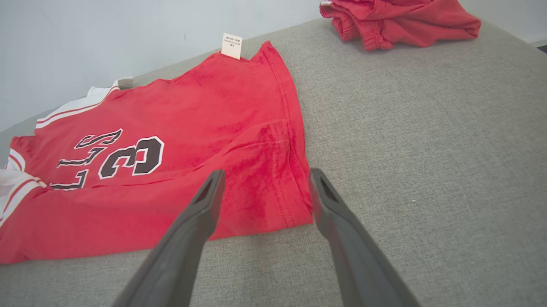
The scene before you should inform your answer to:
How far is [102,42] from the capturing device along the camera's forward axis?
476 mm

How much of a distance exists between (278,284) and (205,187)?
9.0 centimetres

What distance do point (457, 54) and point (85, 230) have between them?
1.378ft

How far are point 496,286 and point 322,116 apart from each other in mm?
172

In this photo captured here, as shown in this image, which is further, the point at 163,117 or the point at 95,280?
the point at 163,117

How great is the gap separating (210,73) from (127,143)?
0.132 m

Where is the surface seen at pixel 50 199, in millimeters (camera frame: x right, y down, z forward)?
(-222, 31, 197)

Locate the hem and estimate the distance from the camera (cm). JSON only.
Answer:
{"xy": [295, 178], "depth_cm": 16.6}

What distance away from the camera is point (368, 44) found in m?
0.235

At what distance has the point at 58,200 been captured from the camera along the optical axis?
0.196 metres

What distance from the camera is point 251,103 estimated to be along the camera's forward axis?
228mm

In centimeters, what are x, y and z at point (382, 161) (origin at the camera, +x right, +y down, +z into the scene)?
(8.7, -0.6, 16.7)

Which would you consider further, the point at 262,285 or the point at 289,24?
the point at 289,24

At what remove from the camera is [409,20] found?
222 mm

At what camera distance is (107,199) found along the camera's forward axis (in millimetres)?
181

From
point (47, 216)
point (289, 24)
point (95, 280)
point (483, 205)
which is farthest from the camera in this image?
point (289, 24)

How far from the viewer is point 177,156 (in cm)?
20.2

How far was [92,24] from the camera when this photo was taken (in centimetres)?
44.7
